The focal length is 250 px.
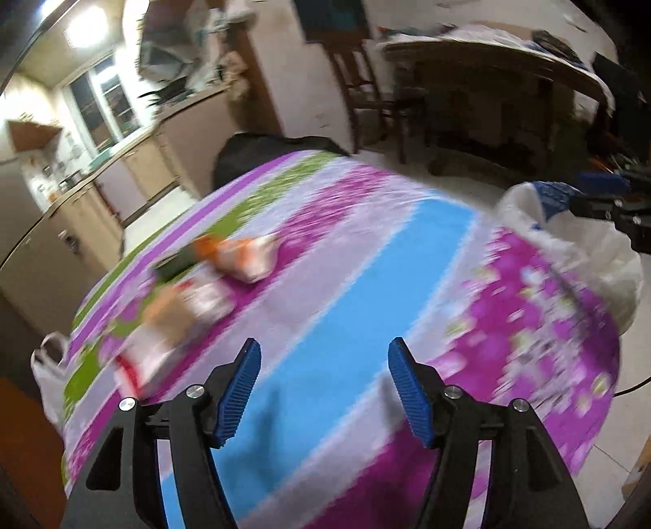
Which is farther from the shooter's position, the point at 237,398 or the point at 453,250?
the point at 453,250

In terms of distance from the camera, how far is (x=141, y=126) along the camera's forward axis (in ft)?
6.871

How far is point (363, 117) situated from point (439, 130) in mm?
571

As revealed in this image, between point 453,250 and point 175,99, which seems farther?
point 175,99

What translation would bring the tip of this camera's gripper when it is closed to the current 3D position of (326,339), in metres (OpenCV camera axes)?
(0.001, 0.008, 0.037)

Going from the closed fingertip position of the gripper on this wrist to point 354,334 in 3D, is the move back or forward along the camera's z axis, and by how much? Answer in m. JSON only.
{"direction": "forward", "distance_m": 0.034}

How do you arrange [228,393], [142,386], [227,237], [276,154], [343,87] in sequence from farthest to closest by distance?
1. [343,87]
2. [276,154]
3. [227,237]
4. [142,386]
5. [228,393]

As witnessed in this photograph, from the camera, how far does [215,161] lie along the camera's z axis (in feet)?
4.067

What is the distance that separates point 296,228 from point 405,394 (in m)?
0.208

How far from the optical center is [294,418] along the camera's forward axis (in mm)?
134

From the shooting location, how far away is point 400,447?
0.109 m

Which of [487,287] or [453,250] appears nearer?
[487,287]

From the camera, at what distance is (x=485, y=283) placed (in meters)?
0.162

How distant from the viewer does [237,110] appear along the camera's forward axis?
49.24 inches

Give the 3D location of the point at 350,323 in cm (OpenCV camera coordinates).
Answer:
(1.8, 3.2, 17.1)

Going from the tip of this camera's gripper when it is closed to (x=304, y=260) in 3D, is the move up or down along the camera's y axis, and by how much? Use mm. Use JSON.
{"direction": "up", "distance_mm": 50}

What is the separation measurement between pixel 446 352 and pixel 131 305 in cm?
35.0

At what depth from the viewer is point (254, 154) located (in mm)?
1120

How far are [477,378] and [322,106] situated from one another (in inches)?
67.01

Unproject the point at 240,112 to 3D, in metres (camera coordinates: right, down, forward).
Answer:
(-0.535, -1.040, 1.265)

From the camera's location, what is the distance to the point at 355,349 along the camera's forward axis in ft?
0.516

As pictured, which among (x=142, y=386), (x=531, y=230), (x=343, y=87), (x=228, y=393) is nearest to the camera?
(x=228, y=393)

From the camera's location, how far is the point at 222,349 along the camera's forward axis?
180mm

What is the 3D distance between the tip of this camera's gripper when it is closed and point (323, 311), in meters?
0.054

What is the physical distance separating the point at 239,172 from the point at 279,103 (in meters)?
0.517

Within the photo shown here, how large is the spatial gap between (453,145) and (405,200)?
1.193m

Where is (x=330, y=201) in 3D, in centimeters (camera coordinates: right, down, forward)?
(0.6, -8.7, 27.9)
